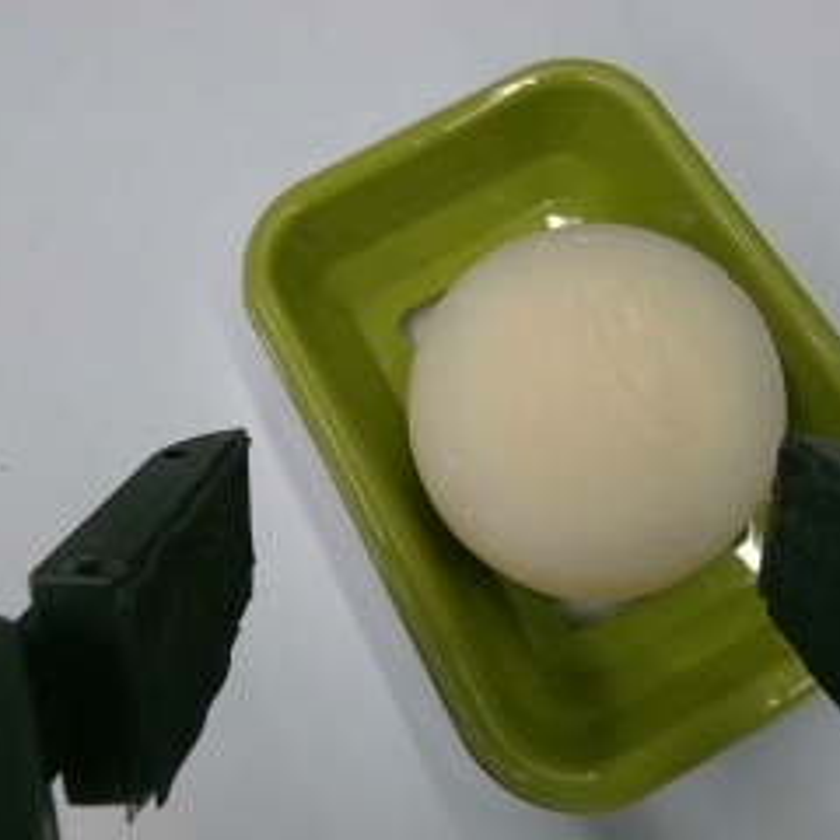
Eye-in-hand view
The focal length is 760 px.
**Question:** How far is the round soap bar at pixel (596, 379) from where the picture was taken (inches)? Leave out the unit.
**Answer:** 4.9

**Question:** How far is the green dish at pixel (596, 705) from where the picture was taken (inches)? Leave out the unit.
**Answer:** 5.5

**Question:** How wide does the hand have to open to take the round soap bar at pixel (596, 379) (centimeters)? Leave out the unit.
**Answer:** 6.2

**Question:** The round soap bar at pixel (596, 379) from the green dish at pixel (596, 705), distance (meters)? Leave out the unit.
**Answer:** 0.061

